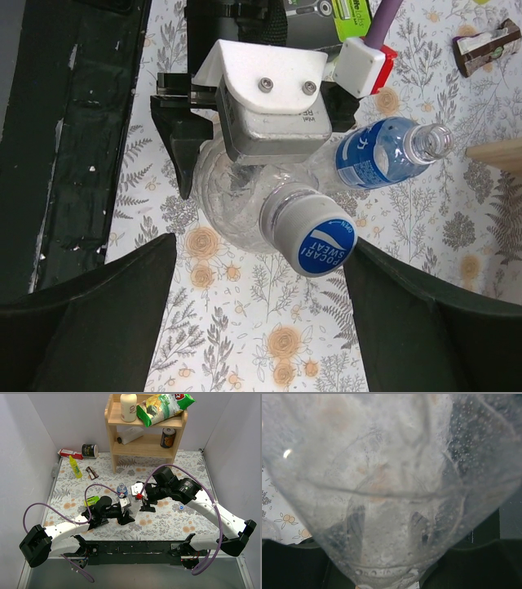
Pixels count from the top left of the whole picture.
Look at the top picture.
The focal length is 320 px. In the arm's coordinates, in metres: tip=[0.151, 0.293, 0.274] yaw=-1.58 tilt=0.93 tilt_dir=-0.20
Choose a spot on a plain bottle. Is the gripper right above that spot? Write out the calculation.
Plain bottle: pixel (224, 204)
Going straight down, the gripper lands at: (258, 240)
Offset right in the picture ≈ -0.014 m
Offset up in the picture ≈ 0.017 m
Picture right, in the arm's axes = (cos(yaw), sin(yaw)) = (cos(-1.58), sin(-1.58)) = (-0.009, -1.000)
Picture up, in the arm's axes = (-sin(yaw), cos(yaw)) = (1.000, -0.009)
Move = offset right × picture right + offset up × picture up = -0.014 × (-0.009, -1.000) + 0.017 × (1.000, -0.009) = (0.017, 0.014) m
Goal = tip + move = (0.151, 0.293) + (0.017, 0.014) = (0.168, 0.307) m
Distance to move = √(0.017² + 0.014²) = 0.022 m
Lined up (within 0.02 m)? 0.022 ≥ 0.02, so no
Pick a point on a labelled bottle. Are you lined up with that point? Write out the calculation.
Labelled bottle: pixel (375, 155)
Going straight down, the gripper lands at: (258, 240)
Offset right in the picture ≈ 0.124 m
Offset up in the picture ≈ 0.061 m
Picture right, in the arm's axes = (cos(yaw), sin(yaw)) = (cos(-1.58), sin(-1.58)) = (-0.009, -1.000)
Picture up, in the arm's axes = (-sin(yaw), cos(yaw)) = (1.000, -0.009)
Move = offset right × picture right + offset up × picture up = 0.124 × (-0.009, -1.000) + 0.061 × (1.000, -0.009) = (0.060, -0.125) m
Goal = tip + move = (0.151, 0.293) + (0.060, -0.125) = (0.211, 0.168) m
Distance to move = √(0.060² + (-0.125)²) = 0.139 m
Lined up (within 0.02 m)? 0.139 ≥ 0.02, so no
